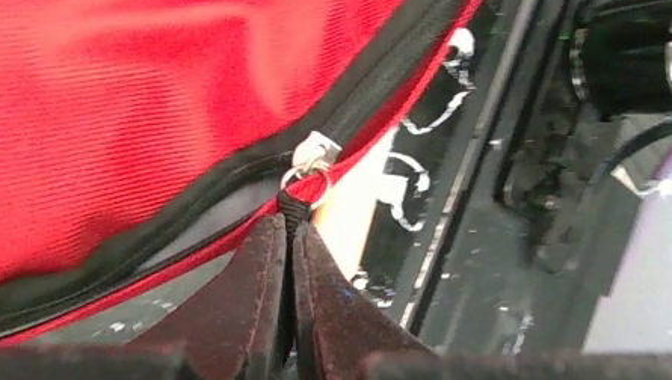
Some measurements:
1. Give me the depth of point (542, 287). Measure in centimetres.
Roughly 36.7 centimetres.
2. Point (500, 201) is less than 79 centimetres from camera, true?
Yes.
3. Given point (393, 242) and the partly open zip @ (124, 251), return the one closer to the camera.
The partly open zip @ (124, 251).
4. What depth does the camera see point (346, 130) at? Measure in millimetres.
172 millimetres.
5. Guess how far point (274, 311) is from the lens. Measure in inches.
Point (274, 311) sits about 3.8 inches away.
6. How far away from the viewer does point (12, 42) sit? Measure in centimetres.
14.6 centimetres from the camera.
